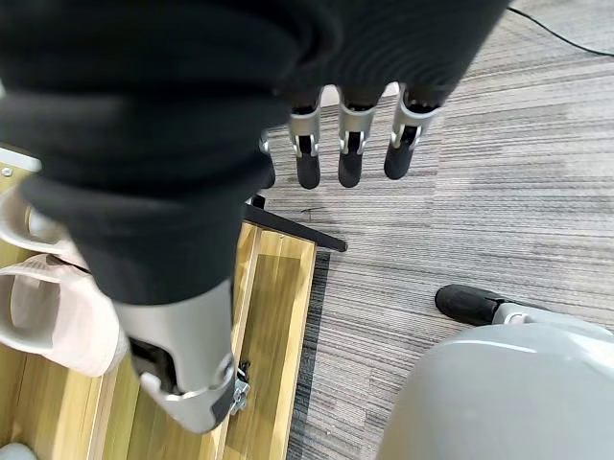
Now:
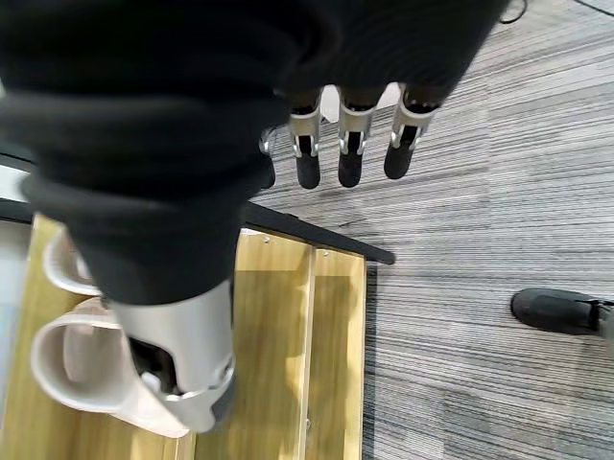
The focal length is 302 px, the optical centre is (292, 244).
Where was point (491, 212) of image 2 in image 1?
[433, 213]
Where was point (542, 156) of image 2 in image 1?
[483, 167]
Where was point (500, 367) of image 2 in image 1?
[419, 350]
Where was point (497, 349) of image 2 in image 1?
[419, 334]
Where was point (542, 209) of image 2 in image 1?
[475, 215]
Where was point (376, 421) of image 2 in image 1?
[312, 391]
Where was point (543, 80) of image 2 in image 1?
[496, 94]
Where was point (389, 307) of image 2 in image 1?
[335, 290]
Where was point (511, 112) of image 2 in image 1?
[465, 122]
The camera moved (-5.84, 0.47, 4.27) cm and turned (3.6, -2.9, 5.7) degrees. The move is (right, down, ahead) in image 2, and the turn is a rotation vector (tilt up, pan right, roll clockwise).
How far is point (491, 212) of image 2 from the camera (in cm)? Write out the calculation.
Match in image 1: (433, 213)
Lens distortion: small
Without the rotation = (433, 213) rotated by (-3.6, 2.9, -5.7) degrees = (448, 217)
Disparity in x = 448 - 491 = -43 px
Pixels from centre = 448 - 292 = 156 px
Depth = (focal length * move right - pixels from centre * move ahead) / disparity = (302 * (-5.84) - 156 * 4.27) / (-43) = (-1763.68 - 666.12) / (-43) = -2429.8 / (-43) = 56.5 cm
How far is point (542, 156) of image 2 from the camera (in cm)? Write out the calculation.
Match in image 1: (483, 167)
Lens distortion: small
Without the rotation = (483, 167) rotated by (-3.6, 2.9, -5.7) degrees = (494, 165)
Disparity in x = 494 - 542 = -48 px
Pixels from centre = 494 - 292 = 202 px
Depth = (focal length * move right - pixels from centre * move ahead) / disparity = (302 * (-5.84) - 202 * 4.27) / (-48) = (-1763.68 - 862.54) / (-48) = -2626.22 / (-48) = 54.7 cm
